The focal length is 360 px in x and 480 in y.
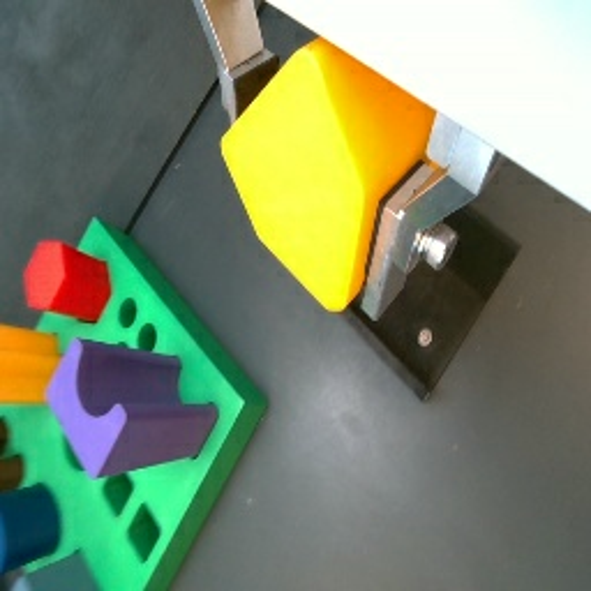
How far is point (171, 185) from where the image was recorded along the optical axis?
1.347 ft

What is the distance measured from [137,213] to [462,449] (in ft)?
1.238

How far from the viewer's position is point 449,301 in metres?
0.286

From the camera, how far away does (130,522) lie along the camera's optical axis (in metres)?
0.305

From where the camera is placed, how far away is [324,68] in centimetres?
9.4

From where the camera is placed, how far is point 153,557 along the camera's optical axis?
0.293 meters

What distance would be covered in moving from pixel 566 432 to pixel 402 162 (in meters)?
0.239

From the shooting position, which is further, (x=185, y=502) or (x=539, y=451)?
(x=185, y=502)

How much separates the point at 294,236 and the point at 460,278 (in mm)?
202

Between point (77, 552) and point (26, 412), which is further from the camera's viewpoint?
point (26, 412)

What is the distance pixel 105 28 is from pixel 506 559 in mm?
494

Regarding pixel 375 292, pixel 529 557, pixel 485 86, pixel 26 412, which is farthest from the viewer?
pixel 26 412

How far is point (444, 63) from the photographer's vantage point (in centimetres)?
6.9

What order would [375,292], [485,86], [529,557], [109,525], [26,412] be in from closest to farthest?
[485,86] → [375,292] → [529,557] → [109,525] → [26,412]

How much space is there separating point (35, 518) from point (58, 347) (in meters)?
0.119

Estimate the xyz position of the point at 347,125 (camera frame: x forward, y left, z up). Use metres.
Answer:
(0.098, -0.016, 0.035)

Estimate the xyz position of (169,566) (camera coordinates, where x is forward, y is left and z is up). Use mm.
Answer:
(315, 105, -177)

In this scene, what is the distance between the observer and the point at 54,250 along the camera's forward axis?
314 mm

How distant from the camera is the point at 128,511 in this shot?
0.307 metres

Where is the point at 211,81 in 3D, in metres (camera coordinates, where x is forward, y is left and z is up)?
(0.401, 0.086, 0.181)

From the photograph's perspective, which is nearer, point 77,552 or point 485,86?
point 485,86

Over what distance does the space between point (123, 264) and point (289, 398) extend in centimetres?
18.9

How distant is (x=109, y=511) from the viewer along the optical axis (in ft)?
1.029
